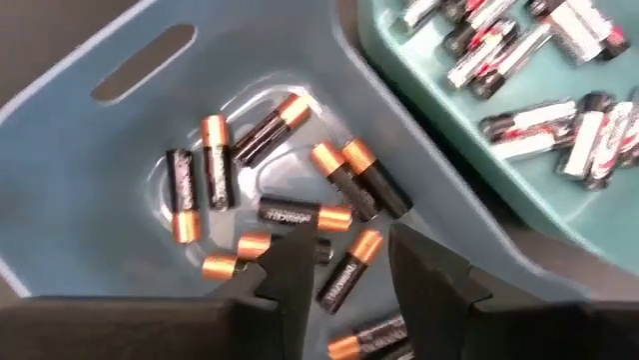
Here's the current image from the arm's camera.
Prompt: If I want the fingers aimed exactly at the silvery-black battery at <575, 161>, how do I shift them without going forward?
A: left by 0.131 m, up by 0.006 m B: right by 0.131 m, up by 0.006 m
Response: B

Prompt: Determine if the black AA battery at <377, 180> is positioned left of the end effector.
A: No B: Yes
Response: A

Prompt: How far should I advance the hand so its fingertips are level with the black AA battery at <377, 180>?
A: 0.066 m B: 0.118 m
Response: A

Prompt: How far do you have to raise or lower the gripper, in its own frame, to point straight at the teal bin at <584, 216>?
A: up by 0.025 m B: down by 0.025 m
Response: B

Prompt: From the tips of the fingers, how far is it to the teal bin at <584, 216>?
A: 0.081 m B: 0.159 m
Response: B

